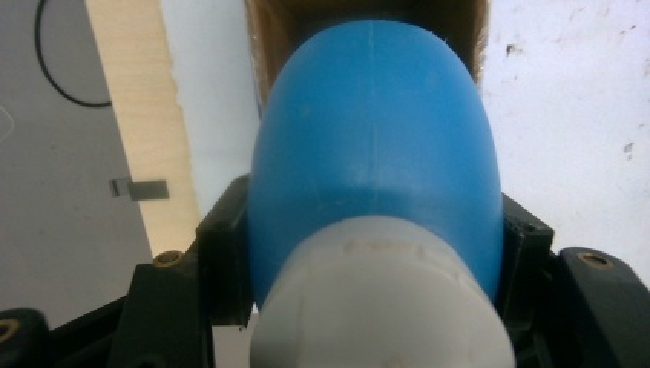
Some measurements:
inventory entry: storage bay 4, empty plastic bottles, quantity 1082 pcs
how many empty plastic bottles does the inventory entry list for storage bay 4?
the entry lists 1082 pcs.

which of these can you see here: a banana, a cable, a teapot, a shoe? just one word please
cable

How far off is the smooth blue plastic bottle seen at (374, 154) from whoever took this picture?
roughly 6.9 centimetres

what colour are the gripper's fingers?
black

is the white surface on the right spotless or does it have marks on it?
it has some small dark specks and smudges on it.

